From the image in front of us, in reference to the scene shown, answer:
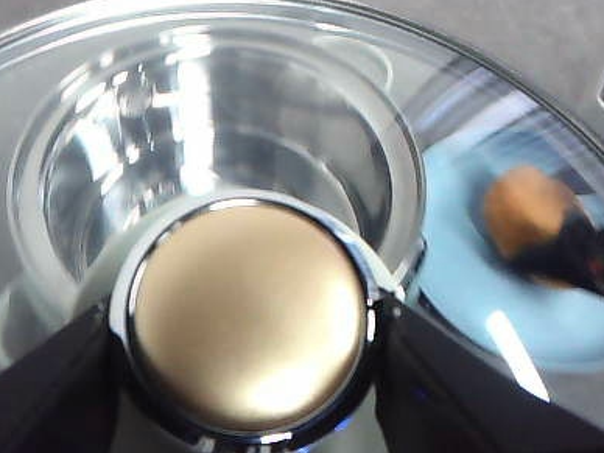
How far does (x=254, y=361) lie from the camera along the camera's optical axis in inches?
4.13

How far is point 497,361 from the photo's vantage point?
0.49 metres

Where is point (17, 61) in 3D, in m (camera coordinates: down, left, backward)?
(-0.044, 0.076, -0.182)

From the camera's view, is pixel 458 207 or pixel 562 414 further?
pixel 458 207

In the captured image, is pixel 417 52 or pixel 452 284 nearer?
pixel 417 52

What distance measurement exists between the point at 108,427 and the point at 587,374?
45.7cm

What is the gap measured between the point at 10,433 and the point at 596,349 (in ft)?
1.62

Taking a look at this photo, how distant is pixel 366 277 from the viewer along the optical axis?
11.6cm

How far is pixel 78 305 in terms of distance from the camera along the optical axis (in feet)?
0.45

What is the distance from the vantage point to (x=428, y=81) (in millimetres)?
214

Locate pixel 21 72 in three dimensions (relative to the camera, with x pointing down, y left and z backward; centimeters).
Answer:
(-4.1, 7.6, -18.3)

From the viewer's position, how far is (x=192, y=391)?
103 millimetres

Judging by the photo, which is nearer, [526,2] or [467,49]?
[467,49]

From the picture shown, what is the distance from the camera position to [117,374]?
0.12 meters

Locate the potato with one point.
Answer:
(522, 210)

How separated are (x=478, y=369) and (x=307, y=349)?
24 mm

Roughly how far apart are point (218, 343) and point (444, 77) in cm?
13.4

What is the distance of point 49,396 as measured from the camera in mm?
91
